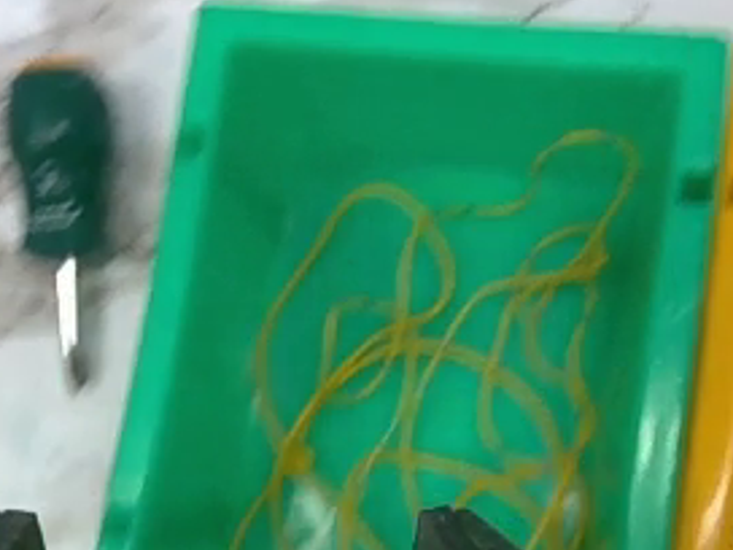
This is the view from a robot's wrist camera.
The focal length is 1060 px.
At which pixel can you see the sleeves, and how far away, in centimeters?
I don't see any sleeves in this image.
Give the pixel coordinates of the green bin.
(141,524)
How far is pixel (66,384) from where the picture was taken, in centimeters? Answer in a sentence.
That's 32.2 cm.
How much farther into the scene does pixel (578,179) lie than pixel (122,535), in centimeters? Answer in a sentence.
It's 7.3 cm farther away.
